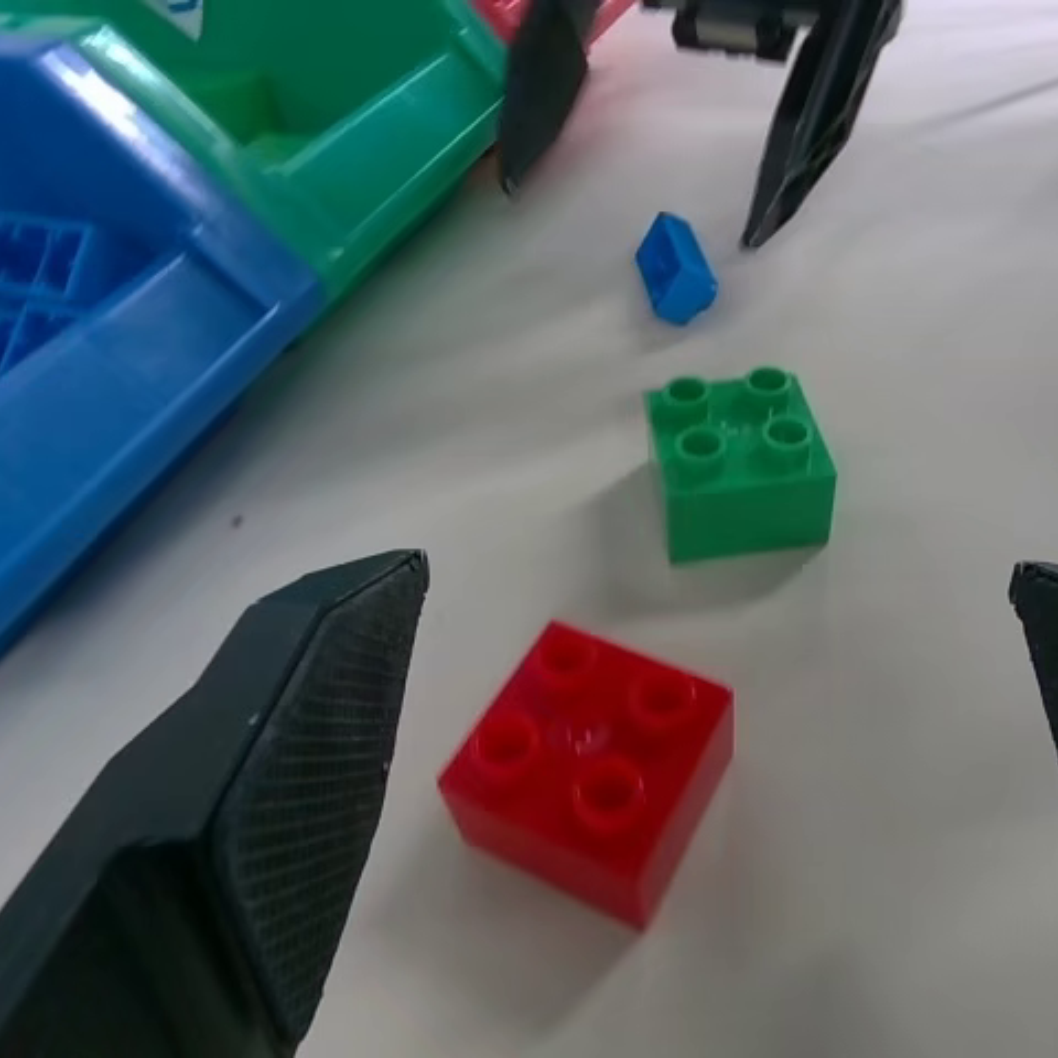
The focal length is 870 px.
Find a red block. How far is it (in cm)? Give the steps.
Location: (585, 776)
Edges: (533, 870), (641, 656)
Apparent size = sqrt((641 - 533)^2 + (870 - 656)^2) = 240 px
Physical size: about 3.5 cm
Depth = focal length * physical size / apparent size = 870 * 3.5 / 240 = 12.7 cm
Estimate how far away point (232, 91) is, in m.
0.289
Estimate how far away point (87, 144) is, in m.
0.176
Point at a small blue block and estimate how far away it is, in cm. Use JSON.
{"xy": [673, 265], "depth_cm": 22.9}
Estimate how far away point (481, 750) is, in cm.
12.2
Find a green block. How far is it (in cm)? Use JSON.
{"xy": [741, 461], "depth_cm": 16.8}
